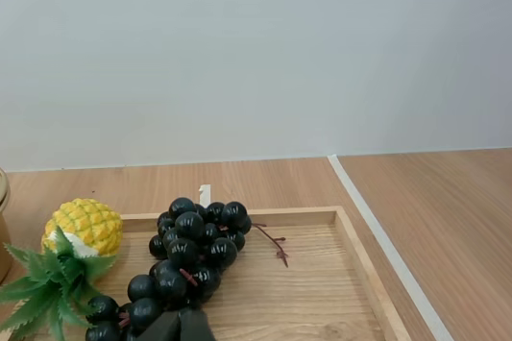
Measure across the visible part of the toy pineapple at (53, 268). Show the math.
True span ≈ 11.2 cm
Endpoints: (16, 338), (90, 199)
Apparent span = √((90 - 16)² + (338 - 199)²) = 157 px
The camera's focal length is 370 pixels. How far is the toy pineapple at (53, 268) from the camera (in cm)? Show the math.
Distance = focal length · true span / apparent span = 370 · 11.2 / 157 = 26.4 cm
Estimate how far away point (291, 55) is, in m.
0.409
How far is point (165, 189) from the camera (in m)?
0.434
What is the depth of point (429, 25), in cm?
39.5
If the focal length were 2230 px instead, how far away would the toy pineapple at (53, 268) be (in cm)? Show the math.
Distance = focal length · true span / apparent span = 2230 · 11.2 / 157 = 159.1 cm
